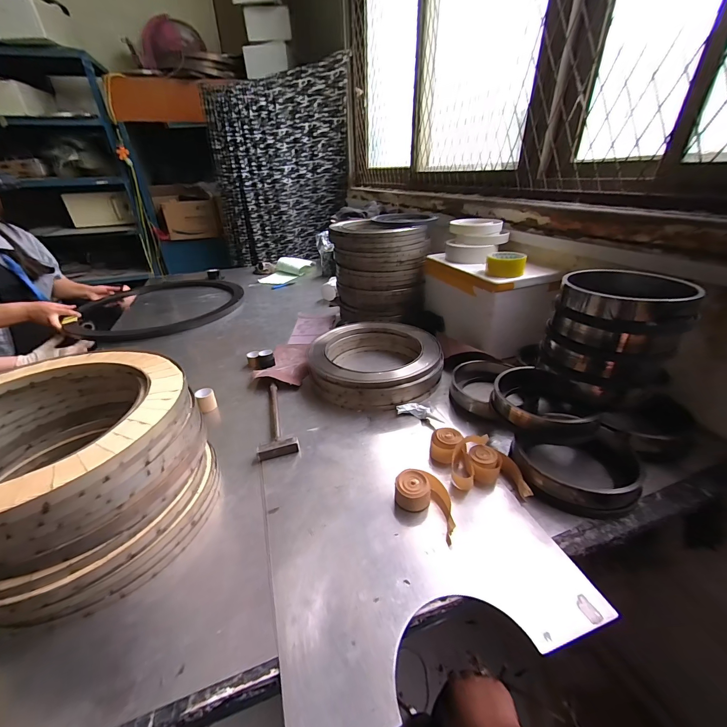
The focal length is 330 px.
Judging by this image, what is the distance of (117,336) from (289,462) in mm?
928

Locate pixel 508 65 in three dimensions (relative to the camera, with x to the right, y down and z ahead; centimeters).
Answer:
(38.7, -79.5, 88.6)

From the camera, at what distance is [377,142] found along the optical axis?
1753mm

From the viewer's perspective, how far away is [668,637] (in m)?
0.761

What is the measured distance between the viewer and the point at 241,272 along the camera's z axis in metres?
1.723

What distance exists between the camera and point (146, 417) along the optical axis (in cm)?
37.7

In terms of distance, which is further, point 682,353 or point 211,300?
point 211,300

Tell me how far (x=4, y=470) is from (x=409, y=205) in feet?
5.106

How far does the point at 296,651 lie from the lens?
35.3 centimetres

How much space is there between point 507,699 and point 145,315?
151.5 cm

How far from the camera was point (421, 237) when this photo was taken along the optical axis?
1028 millimetres

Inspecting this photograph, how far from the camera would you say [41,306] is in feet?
3.751

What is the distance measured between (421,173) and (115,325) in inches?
54.38

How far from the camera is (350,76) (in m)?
1.887

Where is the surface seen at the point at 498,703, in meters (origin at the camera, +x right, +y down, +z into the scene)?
(0.179, 0.451, 0.440)

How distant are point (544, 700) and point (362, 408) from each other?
3.001 feet

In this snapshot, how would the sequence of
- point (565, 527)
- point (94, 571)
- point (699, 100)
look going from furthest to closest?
point (699, 100), point (565, 527), point (94, 571)

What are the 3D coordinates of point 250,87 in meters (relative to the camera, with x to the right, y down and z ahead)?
(-0.673, -1.647, 1.980)

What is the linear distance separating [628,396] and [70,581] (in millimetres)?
793

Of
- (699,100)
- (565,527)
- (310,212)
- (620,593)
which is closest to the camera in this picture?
(565,527)

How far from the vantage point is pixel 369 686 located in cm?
32.6

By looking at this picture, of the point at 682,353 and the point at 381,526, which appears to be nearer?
the point at 381,526

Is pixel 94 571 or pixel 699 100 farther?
pixel 699 100
